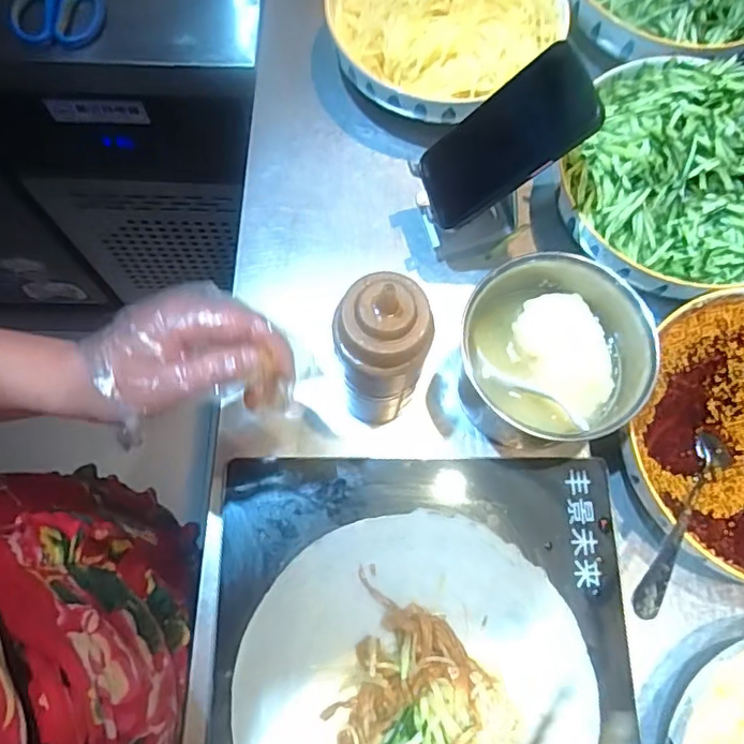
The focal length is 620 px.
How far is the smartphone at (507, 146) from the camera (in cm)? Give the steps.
Edge pixels: (427, 198), (590, 76)
True size parallel to the image plane ≈ 15.4 cm
Size in the image = √((590 - 427)² + (198 - 76)²) = 204 px
Distance from the camera = focal length × true size / size in the image = 620 × 15.4 / 204 = 46.8 cm
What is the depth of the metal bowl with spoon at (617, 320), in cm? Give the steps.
Edge pixels: (460, 351), (660, 351)
True size parallel to the image plane ≈ 15.5 cm
Size in the image = 660 - 460 = 200 px
Distance from the camera = focal length × true size / size in the image = 620 × 15.5 / 200 = 48.0 cm
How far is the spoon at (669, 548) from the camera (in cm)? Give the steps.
Edge pixels: (717, 437), (644, 620)
True size parallel to the image plane ≈ 13.9 cm
Size in the image = √((717 - 644)² + (620 - 437)²) = 197 px
Distance from the camera = focal length × true size / size in the image = 620 × 13.9 / 197 = 43.7 cm
